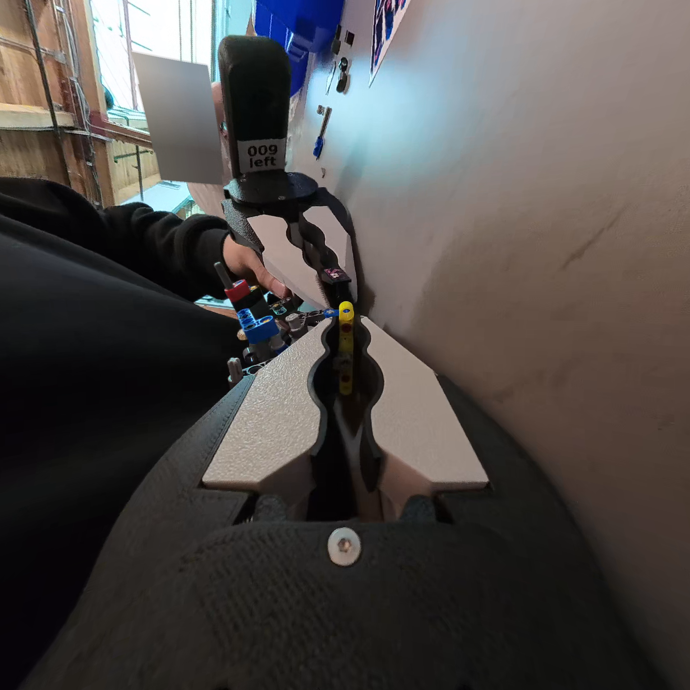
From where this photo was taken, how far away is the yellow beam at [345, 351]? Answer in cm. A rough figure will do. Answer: Close to 14 centimeters.
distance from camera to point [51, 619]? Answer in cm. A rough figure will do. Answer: Maybe 13 centimeters.
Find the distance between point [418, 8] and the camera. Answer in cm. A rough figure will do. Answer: The camera is 16 centimeters from point [418, 8].
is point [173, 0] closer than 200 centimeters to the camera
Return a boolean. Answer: False
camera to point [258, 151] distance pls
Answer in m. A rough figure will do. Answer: It's about 0.23 meters away.
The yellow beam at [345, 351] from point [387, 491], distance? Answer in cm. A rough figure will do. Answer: About 7 centimeters, straight-line.
